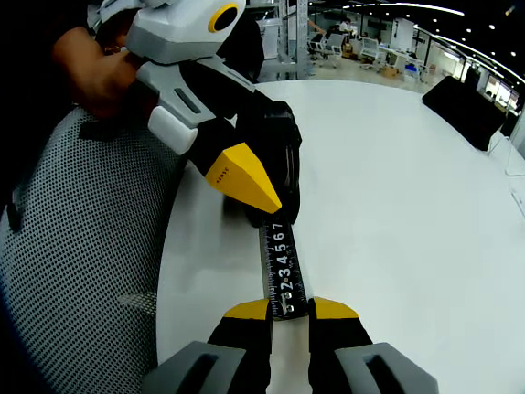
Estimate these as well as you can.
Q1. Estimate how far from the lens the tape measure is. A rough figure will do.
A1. roughly 12 cm

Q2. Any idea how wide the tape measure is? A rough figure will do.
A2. roughly 2 cm

